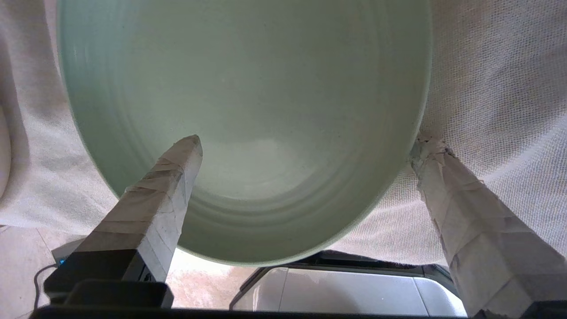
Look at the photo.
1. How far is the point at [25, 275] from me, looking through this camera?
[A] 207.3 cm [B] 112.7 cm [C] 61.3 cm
[B] 112.7 cm
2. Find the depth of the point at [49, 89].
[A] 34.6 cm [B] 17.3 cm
[B] 17.3 cm
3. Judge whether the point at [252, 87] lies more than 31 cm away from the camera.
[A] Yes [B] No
[B] No
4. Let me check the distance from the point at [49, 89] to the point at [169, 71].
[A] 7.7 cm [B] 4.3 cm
[A] 7.7 cm
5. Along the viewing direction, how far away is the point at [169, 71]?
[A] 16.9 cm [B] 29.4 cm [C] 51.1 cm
[A] 16.9 cm
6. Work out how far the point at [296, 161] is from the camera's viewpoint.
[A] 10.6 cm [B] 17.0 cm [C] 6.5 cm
[B] 17.0 cm
